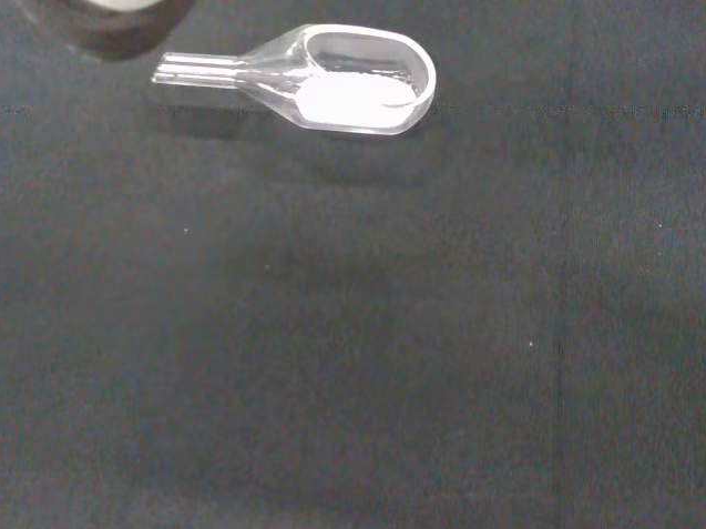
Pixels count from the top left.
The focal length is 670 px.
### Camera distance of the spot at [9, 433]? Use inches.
8.4 inches

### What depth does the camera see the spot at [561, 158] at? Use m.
0.233 metres

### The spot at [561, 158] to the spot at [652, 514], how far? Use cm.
11.6 centimetres

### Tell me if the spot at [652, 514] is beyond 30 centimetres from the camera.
No

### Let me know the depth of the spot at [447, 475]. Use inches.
7.5 inches

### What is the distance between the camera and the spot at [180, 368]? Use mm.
216 millimetres

